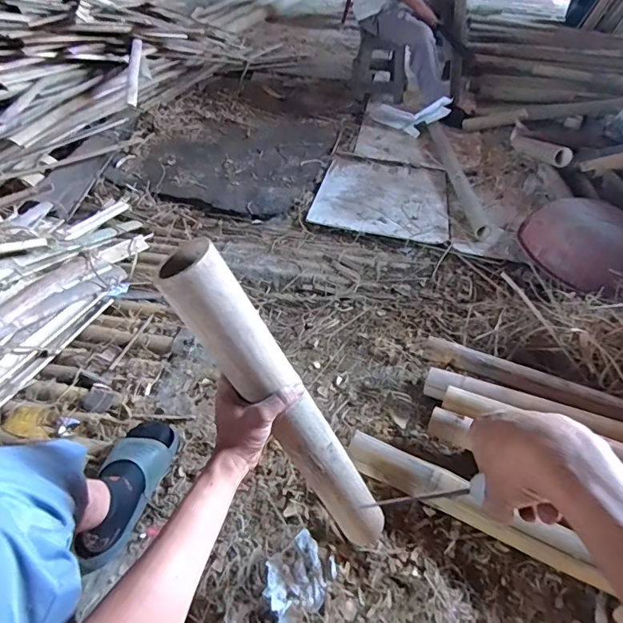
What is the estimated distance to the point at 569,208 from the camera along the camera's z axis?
4.670 feet

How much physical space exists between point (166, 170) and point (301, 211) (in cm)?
59.2

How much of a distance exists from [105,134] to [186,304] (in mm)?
1815

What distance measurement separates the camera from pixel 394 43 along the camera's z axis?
2.460 metres

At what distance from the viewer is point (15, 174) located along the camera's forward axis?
1.731 m

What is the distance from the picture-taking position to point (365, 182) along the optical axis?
74.82 inches

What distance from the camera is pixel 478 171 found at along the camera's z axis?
6.696ft

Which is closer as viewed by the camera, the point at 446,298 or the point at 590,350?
the point at 590,350

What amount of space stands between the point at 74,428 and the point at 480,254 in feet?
4.307

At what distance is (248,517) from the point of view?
35.45 inches

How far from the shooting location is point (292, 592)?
2.557ft

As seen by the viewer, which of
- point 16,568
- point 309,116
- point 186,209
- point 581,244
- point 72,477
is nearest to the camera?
point 16,568

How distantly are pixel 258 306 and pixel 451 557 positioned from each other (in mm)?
783

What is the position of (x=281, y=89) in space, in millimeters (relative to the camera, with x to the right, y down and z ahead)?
(-171, -1265, 2627)

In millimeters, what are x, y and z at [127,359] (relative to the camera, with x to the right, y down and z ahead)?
(-472, 124, 1186)

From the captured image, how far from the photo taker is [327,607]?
76.2cm

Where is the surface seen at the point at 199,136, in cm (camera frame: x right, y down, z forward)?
(-51.3, -80.3, 211.8)

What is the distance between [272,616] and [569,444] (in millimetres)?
653

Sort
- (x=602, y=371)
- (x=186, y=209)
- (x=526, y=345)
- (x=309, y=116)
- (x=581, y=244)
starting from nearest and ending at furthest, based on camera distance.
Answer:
(x=602, y=371) → (x=526, y=345) → (x=581, y=244) → (x=186, y=209) → (x=309, y=116)

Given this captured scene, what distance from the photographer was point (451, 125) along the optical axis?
2395mm

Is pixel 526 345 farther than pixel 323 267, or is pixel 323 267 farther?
pixel 323 267

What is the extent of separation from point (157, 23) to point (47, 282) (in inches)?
57.81

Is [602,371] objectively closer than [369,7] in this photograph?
Yes
